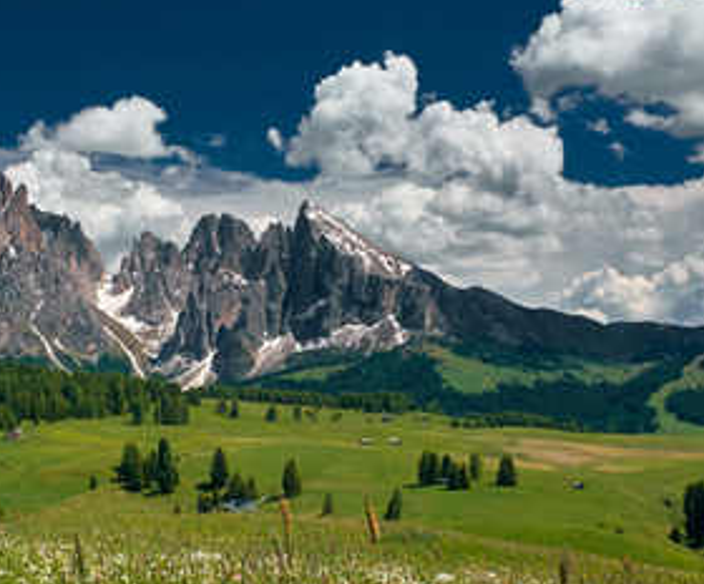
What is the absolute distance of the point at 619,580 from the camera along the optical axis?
1912cm

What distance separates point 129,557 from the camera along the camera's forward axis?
14007mm

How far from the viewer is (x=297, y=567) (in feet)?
40.8

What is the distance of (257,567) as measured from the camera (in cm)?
1265

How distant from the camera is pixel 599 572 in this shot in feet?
67.1

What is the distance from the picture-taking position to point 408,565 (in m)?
18.1

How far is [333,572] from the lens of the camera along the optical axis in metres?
12.9

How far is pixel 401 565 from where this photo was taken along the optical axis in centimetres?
1759
